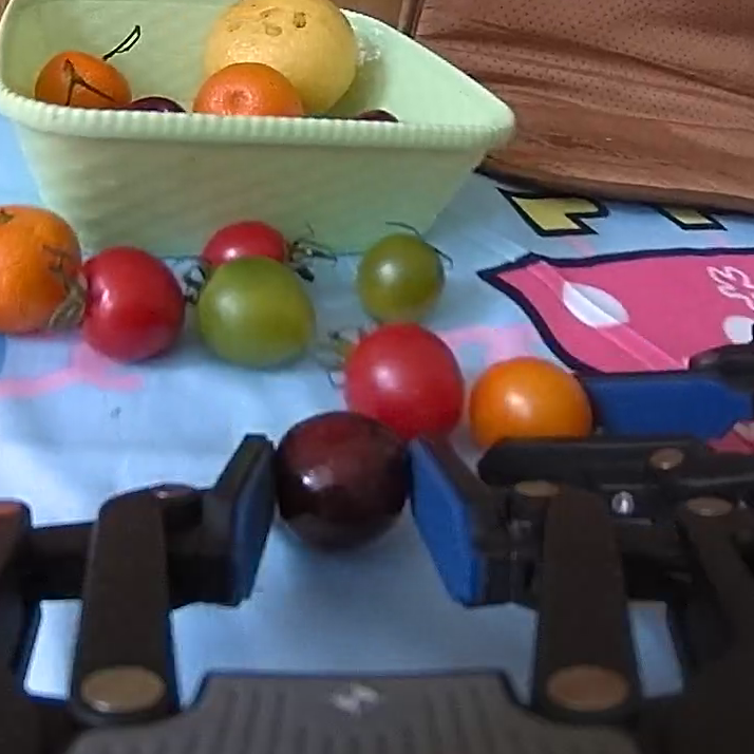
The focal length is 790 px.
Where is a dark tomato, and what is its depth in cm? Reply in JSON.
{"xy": [341, 481], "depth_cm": 14.1}
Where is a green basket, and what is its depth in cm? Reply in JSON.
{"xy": [251, 177], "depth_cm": 22.4}
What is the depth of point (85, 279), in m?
0.19
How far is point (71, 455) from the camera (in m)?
0.17
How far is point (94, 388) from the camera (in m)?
0.19
